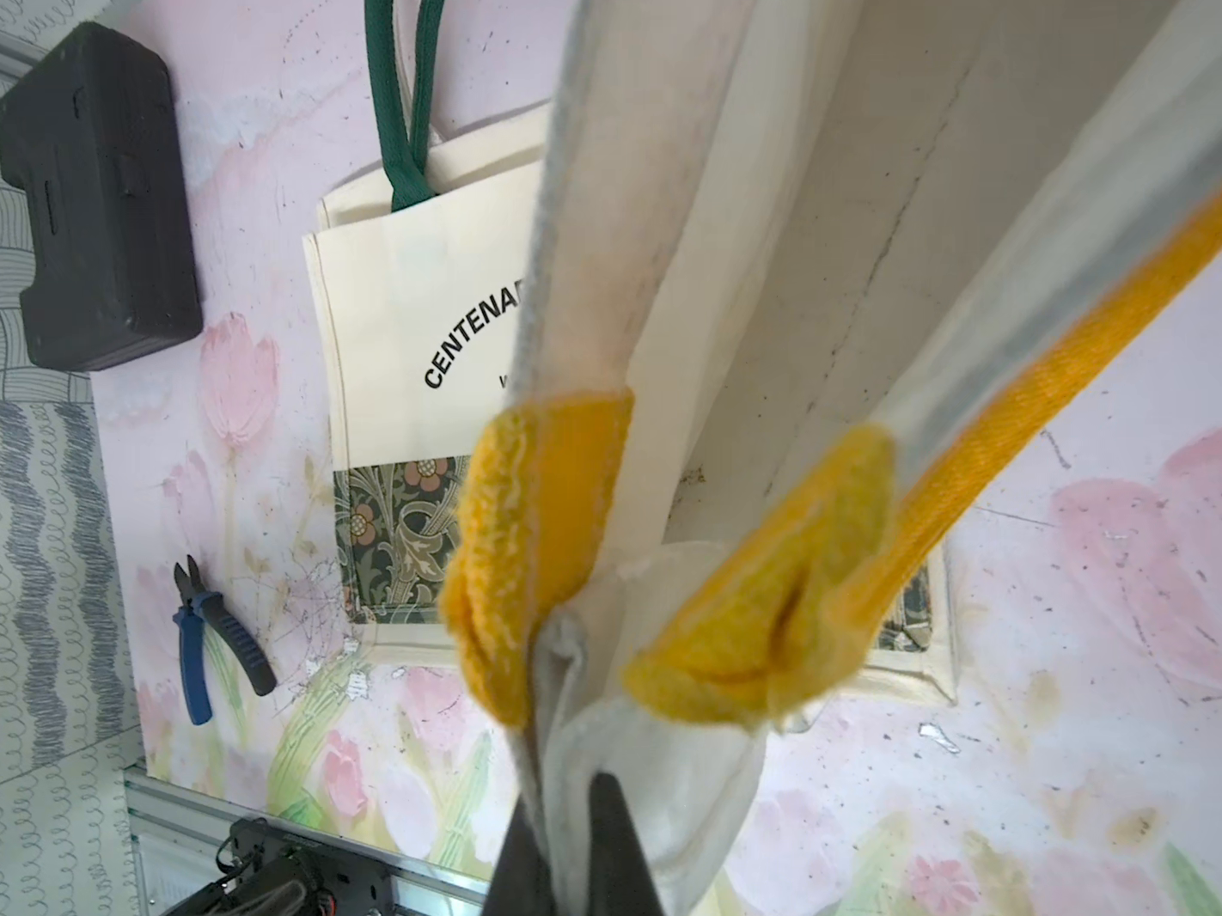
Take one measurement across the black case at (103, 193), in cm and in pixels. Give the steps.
Actual size ≈ 14.2 cm
Endpoints: (28, 205), (183, 182)
Apparent size = √((183 - 28)² + (205 - 182)²) = 157 px
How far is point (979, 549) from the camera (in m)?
0.263
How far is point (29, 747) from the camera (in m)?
0.588
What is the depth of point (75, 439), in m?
0.637
